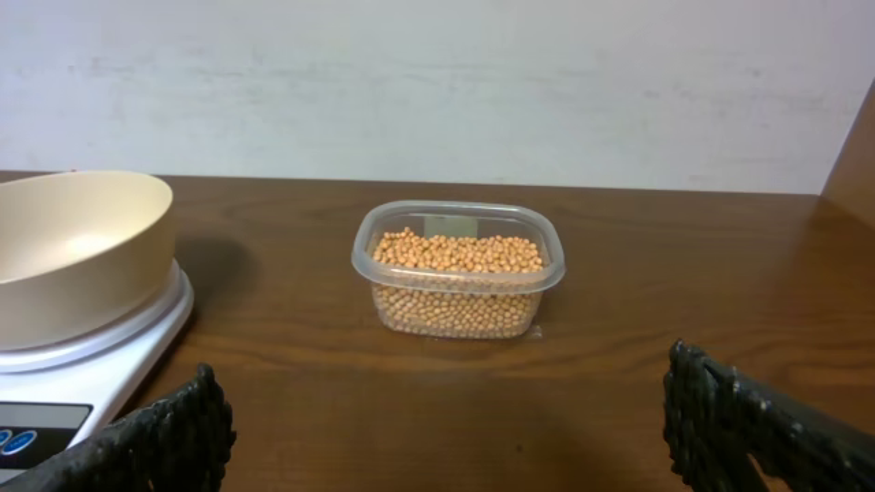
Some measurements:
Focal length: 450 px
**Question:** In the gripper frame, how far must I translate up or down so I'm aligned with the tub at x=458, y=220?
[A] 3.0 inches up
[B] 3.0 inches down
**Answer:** B

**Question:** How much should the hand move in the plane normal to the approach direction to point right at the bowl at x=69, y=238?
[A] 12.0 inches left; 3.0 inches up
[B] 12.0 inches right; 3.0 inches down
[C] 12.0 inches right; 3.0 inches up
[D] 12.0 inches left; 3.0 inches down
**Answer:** D

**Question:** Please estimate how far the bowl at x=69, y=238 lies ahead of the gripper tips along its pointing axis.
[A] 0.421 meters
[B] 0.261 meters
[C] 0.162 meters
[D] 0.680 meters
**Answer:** B

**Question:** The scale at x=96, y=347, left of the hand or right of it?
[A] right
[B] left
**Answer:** B

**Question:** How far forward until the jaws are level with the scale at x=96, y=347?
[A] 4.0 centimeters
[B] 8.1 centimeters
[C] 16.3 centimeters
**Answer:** C

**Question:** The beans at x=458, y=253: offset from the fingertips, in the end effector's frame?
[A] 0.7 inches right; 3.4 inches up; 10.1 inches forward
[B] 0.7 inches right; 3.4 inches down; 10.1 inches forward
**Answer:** B

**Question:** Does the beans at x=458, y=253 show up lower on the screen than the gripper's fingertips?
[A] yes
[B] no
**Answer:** B

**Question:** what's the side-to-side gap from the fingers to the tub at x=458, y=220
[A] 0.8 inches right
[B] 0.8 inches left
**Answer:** A

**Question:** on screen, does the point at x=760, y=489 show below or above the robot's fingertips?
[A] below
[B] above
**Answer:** A

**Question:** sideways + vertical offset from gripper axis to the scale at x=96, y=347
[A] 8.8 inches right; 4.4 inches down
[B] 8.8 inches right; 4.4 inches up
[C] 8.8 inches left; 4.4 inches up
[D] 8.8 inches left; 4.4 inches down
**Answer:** D

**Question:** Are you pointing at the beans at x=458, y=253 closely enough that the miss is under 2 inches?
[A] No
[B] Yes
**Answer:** A

